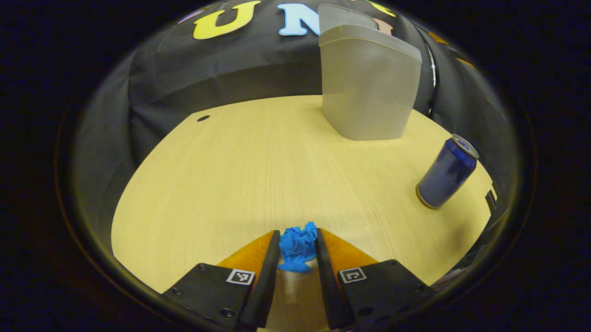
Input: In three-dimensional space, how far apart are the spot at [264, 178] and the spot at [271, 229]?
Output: 9.4 cm or so.
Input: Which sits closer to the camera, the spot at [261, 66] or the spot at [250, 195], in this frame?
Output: The spot at [250, 195] is the nearer one.
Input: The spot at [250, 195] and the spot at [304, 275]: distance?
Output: My estimate is 14.1 cm.
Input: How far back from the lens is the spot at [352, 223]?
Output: 16.3 cm from the camera.
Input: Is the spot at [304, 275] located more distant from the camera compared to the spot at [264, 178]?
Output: No
